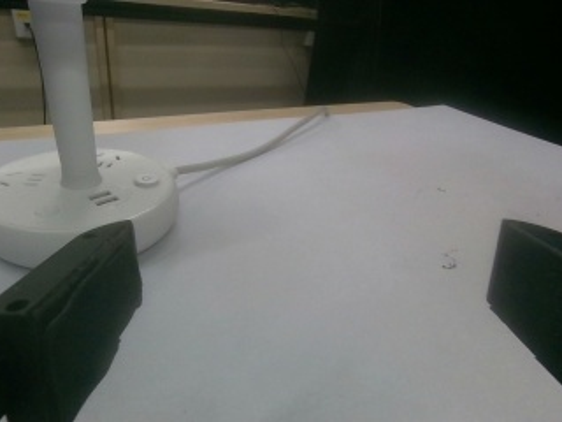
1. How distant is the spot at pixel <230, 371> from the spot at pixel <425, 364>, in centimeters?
9.7 centimeters
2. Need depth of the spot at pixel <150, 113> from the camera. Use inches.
59.5 inches
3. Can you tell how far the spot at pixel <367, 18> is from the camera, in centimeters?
135.5 centimeters
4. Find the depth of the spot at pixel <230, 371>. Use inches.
6.7 inches
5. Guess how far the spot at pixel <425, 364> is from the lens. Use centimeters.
19.0 centimeters
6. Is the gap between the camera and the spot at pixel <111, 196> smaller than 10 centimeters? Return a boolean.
False
